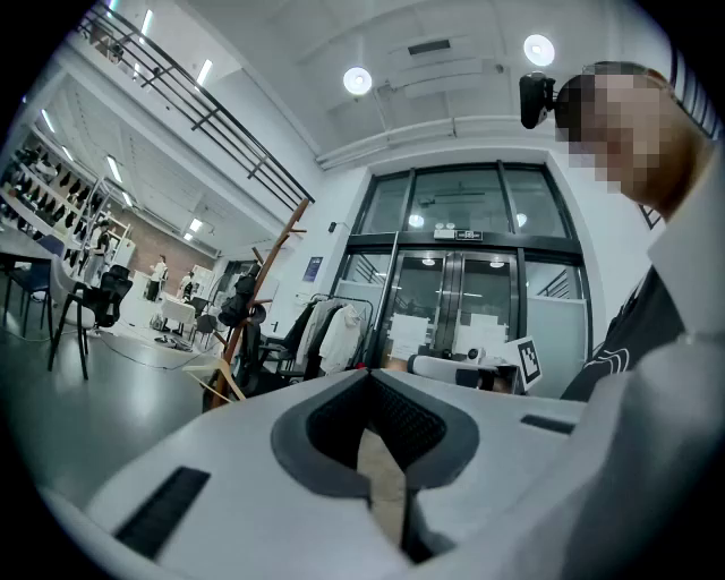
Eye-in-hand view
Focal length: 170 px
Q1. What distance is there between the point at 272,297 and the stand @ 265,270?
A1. It's about 2.52 m.

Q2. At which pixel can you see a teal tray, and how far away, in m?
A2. This image doesn't seem to have a teal tray in it.

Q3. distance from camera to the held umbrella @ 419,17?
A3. I can't see the held umbrella here.

